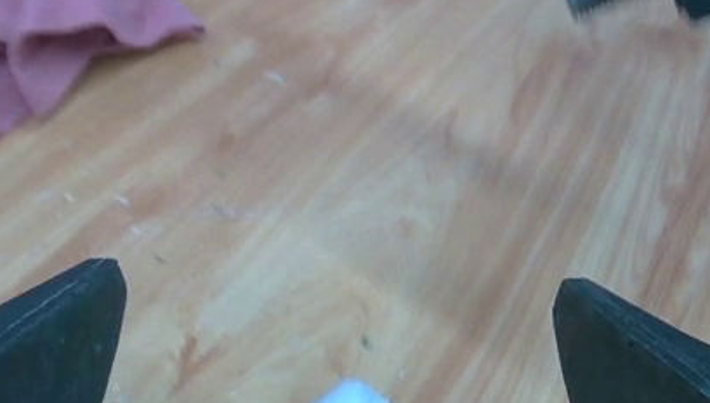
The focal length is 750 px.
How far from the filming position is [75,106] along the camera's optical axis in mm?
334

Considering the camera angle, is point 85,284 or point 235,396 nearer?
point 85,284

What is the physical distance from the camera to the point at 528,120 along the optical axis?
383mm

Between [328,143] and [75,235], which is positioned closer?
[75,235]

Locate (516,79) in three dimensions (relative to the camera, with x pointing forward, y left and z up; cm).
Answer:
(40.4, -8.6, 6.6)

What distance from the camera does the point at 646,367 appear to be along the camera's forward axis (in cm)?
10.6

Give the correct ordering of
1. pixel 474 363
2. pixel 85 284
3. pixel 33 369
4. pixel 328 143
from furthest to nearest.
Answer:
pixel 328 143, pixel 474 363, pixel 85 284, pixel 33 369

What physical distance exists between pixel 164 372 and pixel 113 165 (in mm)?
100

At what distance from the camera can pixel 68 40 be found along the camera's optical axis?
0.321 meters

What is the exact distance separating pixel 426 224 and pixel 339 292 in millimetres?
54

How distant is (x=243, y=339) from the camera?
0.275 m

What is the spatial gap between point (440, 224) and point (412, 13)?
15.3 centimetres

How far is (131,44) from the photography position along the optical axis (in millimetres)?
343

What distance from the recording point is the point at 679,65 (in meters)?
0.441

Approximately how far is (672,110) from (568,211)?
112mm

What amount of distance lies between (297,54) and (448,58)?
8.2cm

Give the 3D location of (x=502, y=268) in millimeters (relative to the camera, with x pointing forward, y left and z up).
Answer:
(318, -62, -28)

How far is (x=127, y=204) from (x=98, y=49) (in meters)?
0.083

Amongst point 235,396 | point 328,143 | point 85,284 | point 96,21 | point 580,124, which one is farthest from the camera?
point 580,124

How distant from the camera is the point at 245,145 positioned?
0.337 meters

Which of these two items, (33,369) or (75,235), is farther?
(75,235)

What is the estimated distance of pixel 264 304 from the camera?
28.5 cm

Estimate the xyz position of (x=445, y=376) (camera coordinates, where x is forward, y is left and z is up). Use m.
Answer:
(0.280, -0.033, -0.065)
